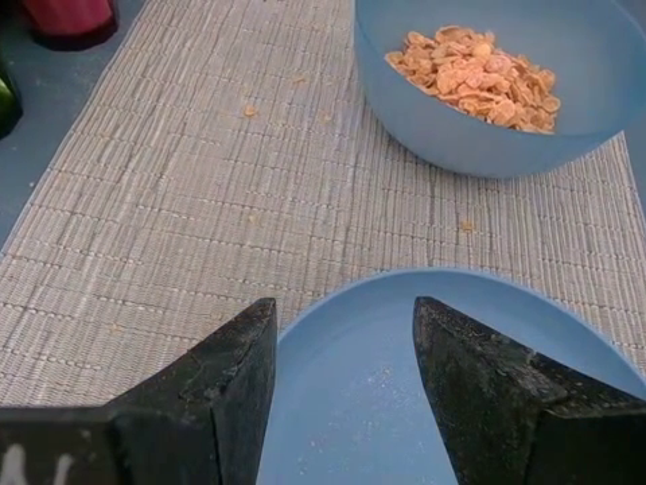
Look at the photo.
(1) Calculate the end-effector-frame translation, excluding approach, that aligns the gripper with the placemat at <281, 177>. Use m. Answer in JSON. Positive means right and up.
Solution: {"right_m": -0.027, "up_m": 0.006}
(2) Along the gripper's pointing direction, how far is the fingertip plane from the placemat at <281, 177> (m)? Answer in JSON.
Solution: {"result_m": 0.158}
